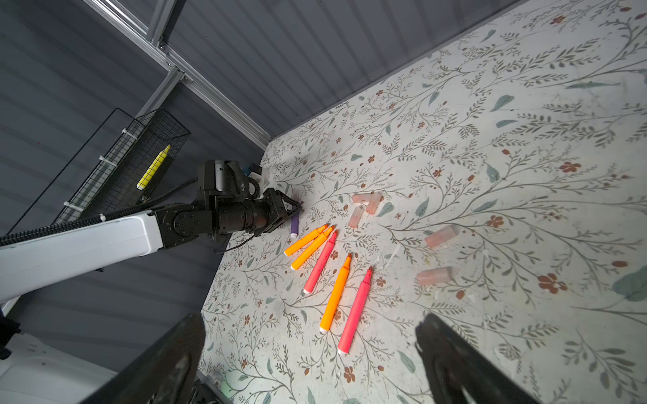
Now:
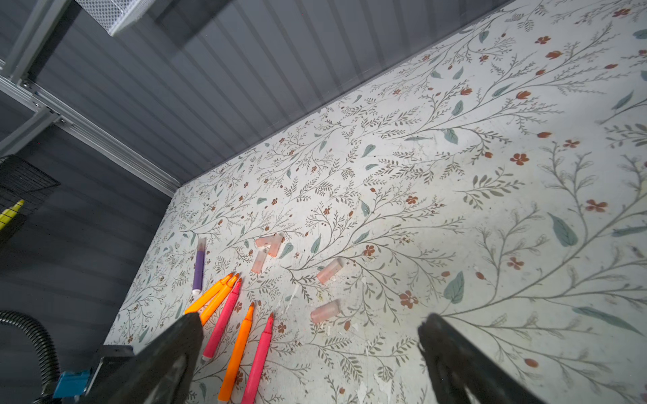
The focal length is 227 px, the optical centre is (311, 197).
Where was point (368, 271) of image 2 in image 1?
[492, 243]
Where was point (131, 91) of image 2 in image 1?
[237, 46]
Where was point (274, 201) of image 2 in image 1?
[371, 159]
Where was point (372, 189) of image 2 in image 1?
[505, 151]
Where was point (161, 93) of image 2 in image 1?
[263, 46]
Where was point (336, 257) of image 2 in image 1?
[449, 223]
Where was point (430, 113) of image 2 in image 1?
[620, 47]
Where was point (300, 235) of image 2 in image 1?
[402, 195]
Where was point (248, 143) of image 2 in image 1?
[338, 97]
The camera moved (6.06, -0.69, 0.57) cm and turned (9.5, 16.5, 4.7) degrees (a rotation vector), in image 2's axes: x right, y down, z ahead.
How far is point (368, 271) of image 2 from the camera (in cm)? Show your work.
Same point in image 1: (492, 243)
Lens distortion: small
Corrected for the turn = (492, 243) rotated by (-9.5, -16.5, -4.7) degrees = (412, 262)
Parallax in x = 412 − 368 = 44 px
Pixels from centre = 412 − 311 = 101 px
Depth = (focal length × move right − pixels from centre × move ahead) ÷ parallax = (227 × 6.06 − 101 × 0.57) ÷ 44 = (1375.62 − 57.57) ÷ 44 = 1318.05 ÷ 44 = 30.0 cm
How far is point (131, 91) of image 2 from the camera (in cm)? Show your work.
Same point in image 1: (237, 46)
Lens distortion: small, but non-square pixels can throw off triangulation
Depth by eye ≈ 61.4 cm
